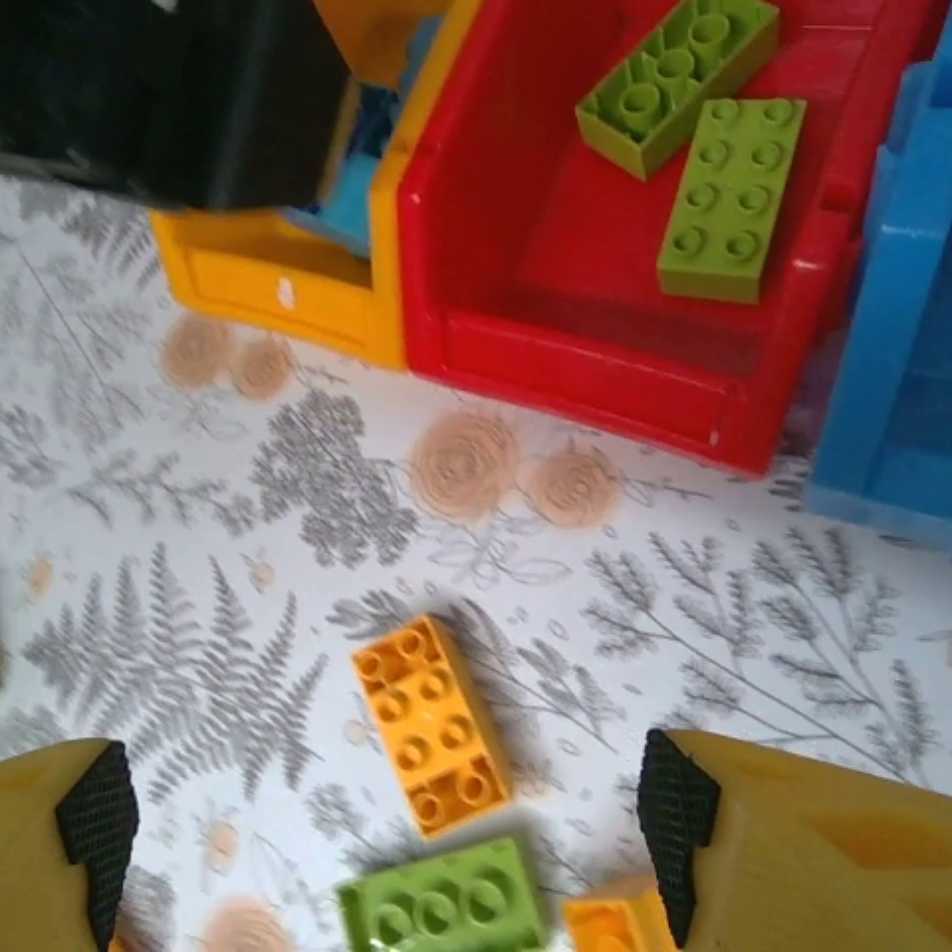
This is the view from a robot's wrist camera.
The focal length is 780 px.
Q1. Suppose the image is a map with north at the top. Is the green brick at (441, 903) north of the orange brick at (431, 724)? Format: JSON
A1. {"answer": "no"}

Q2. In pixel coordinates with the origin at the top-left and y increasing downward, which has the larger y value: the orange brick at (431, 724) or the green brick at (441, 903)? Format: JSON
A2. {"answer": "the green brick"}

